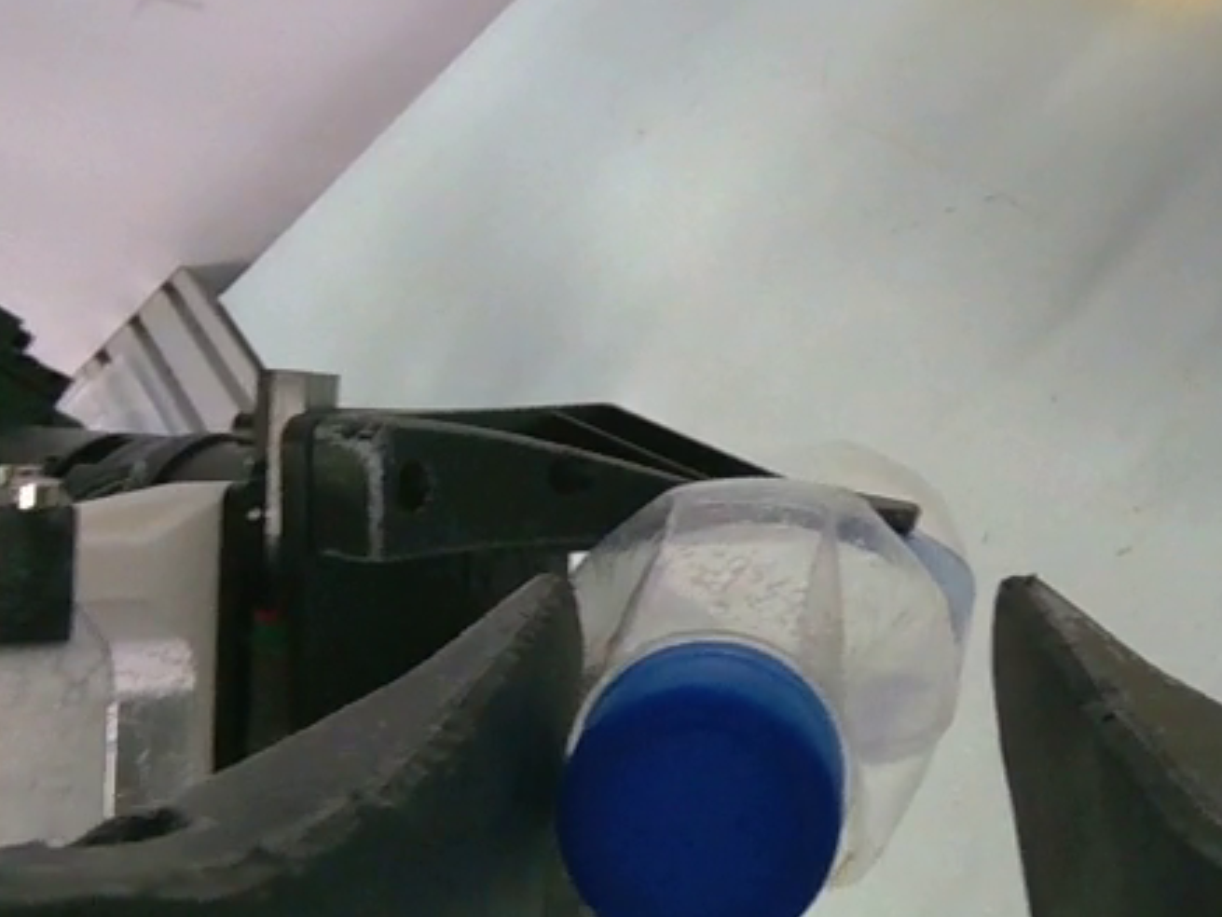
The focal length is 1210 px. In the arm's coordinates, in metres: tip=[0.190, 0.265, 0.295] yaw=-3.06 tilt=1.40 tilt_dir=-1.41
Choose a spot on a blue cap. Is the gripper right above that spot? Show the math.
Blue cap: pixel (703, 800)
Going straight down, the gripper lands at: (1156, 910)
Error right in the image ≈ 0.003 m
Error up in the image ≈ -0.029 m (measured parallel to the ground, though from here the point appears above the landing spot)
Image right, in the arm's axes = (cos(yaw), sin(yaw)) = (cos(-3.06), sin(-3.06)) = (-0.997, -0.082)
Image up, in the arm's axes = (-sin(yaw), cos(yaw)) = (0.082, -0.997)
Move = error right · image right + error up · image up = 0.003 · (-0.997, -0.082) + (-0.029) · (0.082, -0.997) = (-0.005, 0.029) m
New position = tip + move = (0.190, 0.265) + (-0.005, 0.029) = (0.185, 0.294) m
Distance to move = √((-0.005)² + 0.029²) = 0.029 m
Lined up (within 0.02 m)? 0.029 ≥ 0.02, so no
